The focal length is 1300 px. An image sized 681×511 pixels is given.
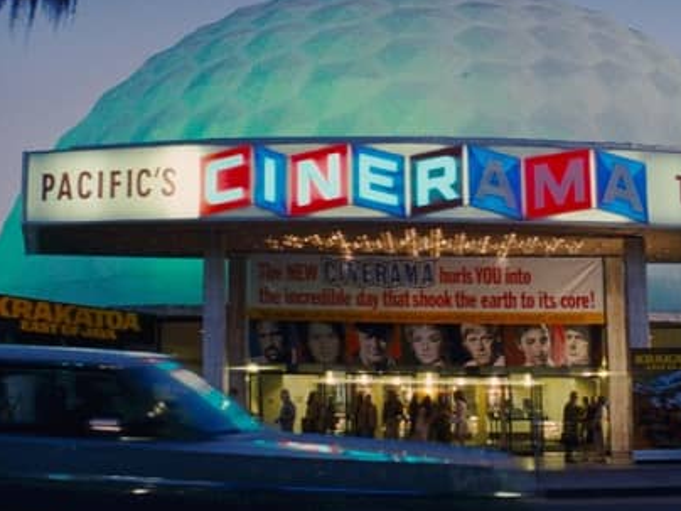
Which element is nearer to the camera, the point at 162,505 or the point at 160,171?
the point at 162,505

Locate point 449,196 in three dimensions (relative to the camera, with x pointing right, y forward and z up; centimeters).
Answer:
(190, 2255, 103)

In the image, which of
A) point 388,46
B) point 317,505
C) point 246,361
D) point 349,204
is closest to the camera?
point 317,505

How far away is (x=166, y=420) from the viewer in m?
7.98

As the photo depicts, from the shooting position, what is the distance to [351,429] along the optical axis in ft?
94.0

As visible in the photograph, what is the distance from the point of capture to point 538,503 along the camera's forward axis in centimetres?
1694

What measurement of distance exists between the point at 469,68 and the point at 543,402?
865cm

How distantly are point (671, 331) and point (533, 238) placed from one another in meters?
10.4

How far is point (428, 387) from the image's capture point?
2915cm

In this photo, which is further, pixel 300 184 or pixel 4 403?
pixel 300 184

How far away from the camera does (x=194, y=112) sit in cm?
3327

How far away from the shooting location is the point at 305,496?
7488mm

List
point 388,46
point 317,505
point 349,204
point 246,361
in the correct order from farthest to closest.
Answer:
point 388,46 > point 246,361 > point 349,204 > point 317,505

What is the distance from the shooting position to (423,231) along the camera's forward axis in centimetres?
2482

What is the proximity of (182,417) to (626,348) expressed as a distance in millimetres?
20390

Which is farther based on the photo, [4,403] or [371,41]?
[371,41]

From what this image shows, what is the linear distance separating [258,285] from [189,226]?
3.66 meters

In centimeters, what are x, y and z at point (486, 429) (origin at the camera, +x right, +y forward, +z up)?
(336, 2978, -400)

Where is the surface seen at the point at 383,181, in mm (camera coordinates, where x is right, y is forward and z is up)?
(751, 22560, 1292)

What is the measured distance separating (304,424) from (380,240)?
4669 mm

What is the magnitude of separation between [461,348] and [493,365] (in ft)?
2.61

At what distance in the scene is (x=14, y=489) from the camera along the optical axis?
25.8 ft

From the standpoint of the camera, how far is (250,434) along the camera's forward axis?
8.19 meters
